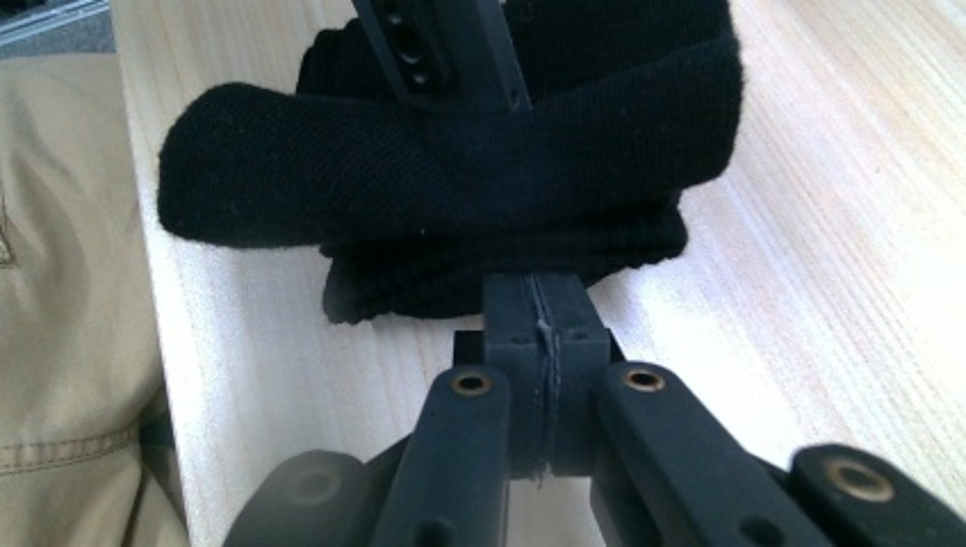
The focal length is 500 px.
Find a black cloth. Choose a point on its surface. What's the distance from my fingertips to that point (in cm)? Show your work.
Where the fingertips would meet: pixel (521, 302), depth ≈ 11.2 cm
Black cloth: pixel (438, 199), depth ≈ 7.6 cm
Forward = object depth - fingertip depth = 7.6 - 11.2 = -3.6 cm
Right of the fingertips ≈ -1.6 cm
Down from the fingertips ≈ -1.8 cm
Straight-line distance = sqrt(forward^2 + right^2 + down^2) = sqrt((-3.6)^2 + (-1.6)^2 + (-1.8)^2) = 4.3 cm
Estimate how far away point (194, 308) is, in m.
0.12
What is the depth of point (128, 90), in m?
0.14
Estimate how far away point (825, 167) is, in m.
0.12
